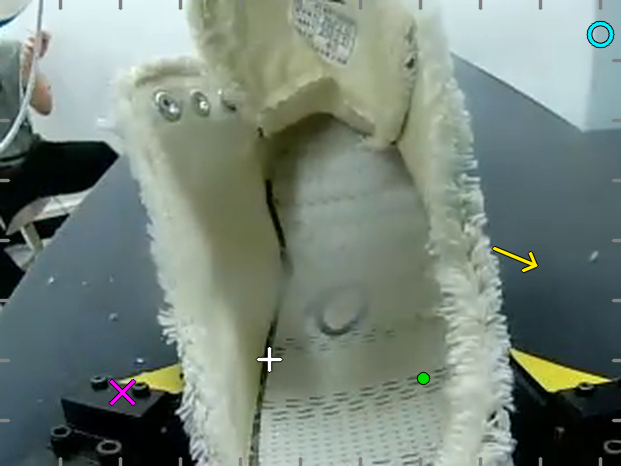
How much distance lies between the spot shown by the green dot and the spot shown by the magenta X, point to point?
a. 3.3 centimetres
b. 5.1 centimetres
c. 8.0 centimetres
c. 8.0 centimetres
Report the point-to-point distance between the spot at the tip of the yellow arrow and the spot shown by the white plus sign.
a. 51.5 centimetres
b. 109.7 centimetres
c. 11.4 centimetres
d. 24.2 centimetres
c. 11.4 centimetres
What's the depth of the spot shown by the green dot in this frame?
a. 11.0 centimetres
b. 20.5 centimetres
a. 11.0 centimetres
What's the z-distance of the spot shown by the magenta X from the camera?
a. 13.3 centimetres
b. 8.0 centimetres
b. 8.0 centimetres
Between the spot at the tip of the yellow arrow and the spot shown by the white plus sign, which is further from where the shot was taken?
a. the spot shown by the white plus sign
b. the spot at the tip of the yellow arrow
b. the spot at the tip of the yellow arrow
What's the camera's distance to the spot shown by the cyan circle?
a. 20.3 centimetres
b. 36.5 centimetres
a. 20.3 centimetres
